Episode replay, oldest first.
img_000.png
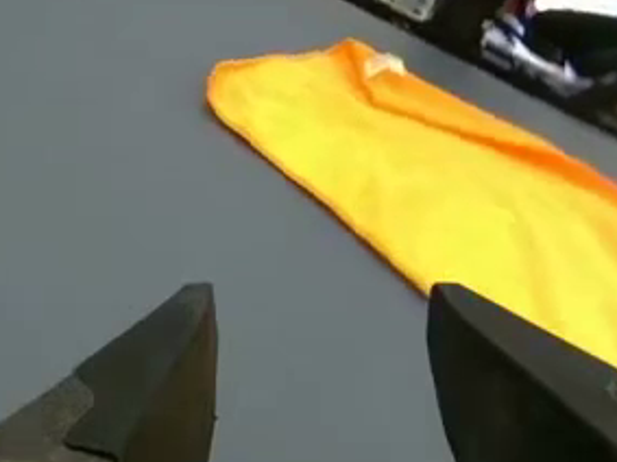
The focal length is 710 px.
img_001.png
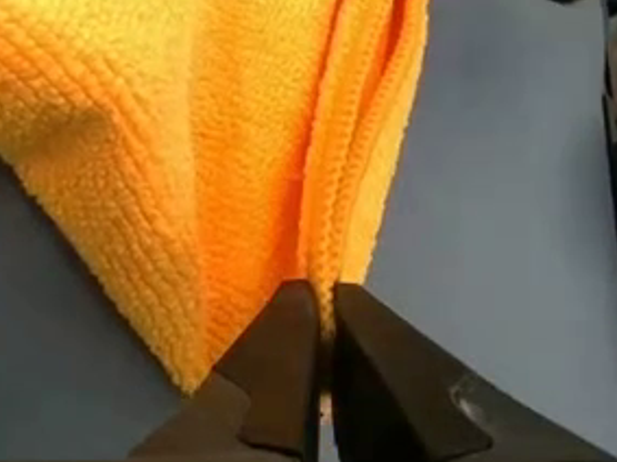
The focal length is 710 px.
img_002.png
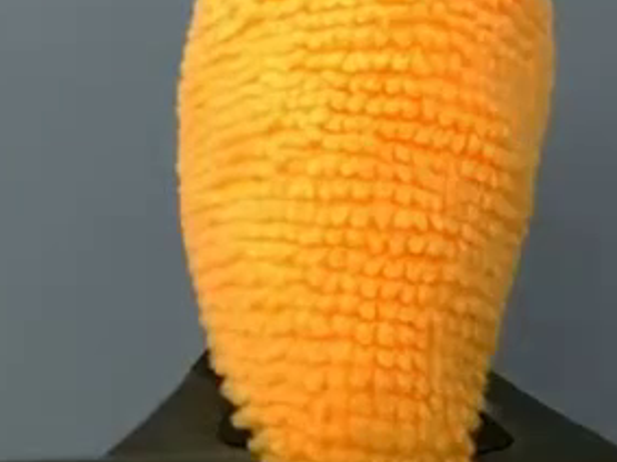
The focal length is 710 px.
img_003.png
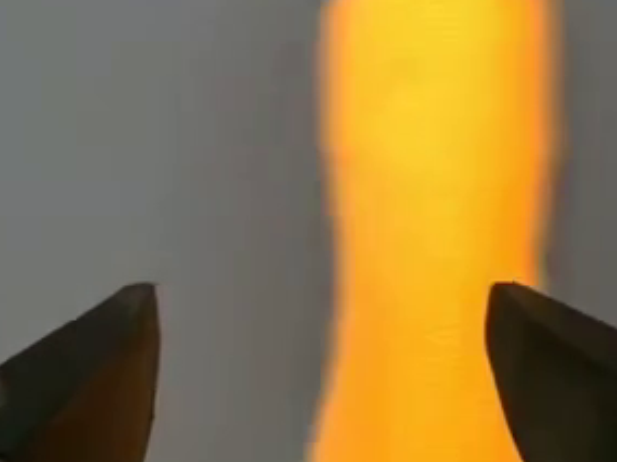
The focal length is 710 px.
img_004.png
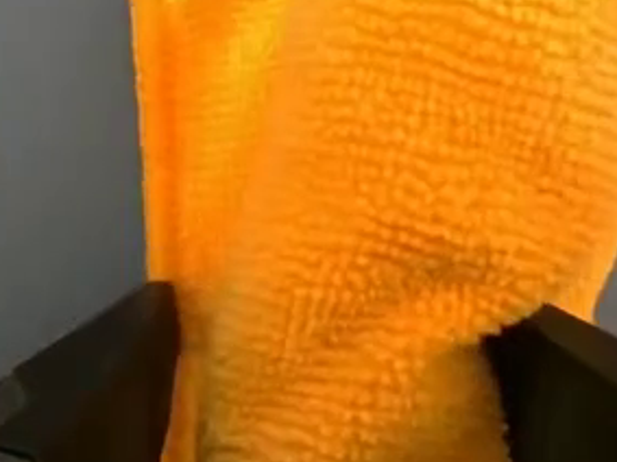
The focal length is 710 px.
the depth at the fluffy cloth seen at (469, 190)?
8.5 cm
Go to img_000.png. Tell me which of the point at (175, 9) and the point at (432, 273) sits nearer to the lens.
the point at (432, 273)
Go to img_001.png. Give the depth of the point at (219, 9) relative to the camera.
13.0 cm
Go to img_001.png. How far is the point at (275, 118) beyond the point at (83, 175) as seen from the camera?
2.8 cm
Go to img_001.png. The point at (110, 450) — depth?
10.9 cm
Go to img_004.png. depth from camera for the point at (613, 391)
7.4 cm
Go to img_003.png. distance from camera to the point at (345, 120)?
17.3 cm
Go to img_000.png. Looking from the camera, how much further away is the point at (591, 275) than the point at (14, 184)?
13.2 cm
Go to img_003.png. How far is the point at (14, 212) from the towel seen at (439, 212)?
12.8 cm
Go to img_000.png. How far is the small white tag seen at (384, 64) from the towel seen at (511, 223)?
16.1 cm
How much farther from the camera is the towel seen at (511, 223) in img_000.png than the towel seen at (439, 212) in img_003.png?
27.4 cm
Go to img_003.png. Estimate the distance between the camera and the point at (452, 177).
16.8 cm
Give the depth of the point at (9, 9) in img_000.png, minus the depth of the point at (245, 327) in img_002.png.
35.3 cm
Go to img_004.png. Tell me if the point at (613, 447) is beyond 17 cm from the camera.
no
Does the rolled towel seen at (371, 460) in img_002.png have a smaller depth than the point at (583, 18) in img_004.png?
yes
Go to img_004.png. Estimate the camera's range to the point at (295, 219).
8.7 cm
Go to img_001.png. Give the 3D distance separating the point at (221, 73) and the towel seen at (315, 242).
3.5 cm
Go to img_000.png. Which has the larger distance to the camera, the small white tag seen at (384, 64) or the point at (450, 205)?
the small white tag seen at (384, 64)
